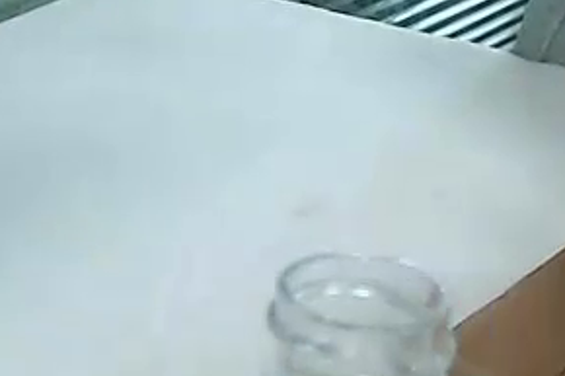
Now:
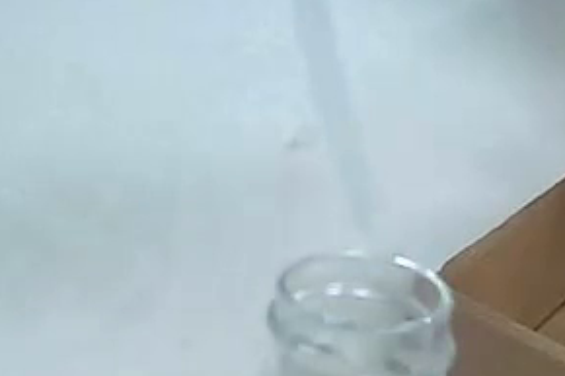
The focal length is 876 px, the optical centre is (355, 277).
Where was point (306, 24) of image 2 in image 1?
[313, 96]
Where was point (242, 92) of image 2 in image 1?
[250, 161]
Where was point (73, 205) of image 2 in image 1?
[83, 271]
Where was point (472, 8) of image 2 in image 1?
[474, 82]
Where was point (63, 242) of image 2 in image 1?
[73, 307]
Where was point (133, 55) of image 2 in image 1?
[145, 125]
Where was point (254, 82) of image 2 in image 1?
[262, 152]
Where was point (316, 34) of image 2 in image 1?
[322, 105]
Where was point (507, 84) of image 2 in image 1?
[508, 155]
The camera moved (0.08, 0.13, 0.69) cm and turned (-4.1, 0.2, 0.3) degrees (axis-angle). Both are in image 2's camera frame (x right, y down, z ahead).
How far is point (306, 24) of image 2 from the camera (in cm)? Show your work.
Same point in image 1: (313, 96)
Lens distortion: small
Without the rotation = (313, 96) rotated by (4.1, -0.2, -0.3) degrees = (308, 30)
Disparity in y = 30 - 24 = 6 px, too small to triangulate
Depth ≈ 51.1 cm
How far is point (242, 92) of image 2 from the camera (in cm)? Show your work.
Same point in image 1: (250, 161)
Lens distortion: small
Without the rotation = (250, 161) rotated by (4.1, -0.2, -0.3) degrees = (245, 97)
Disparity in y = 97 - 92 = 5 px, too small to triangulate
Depth ≈ 45.1 cm
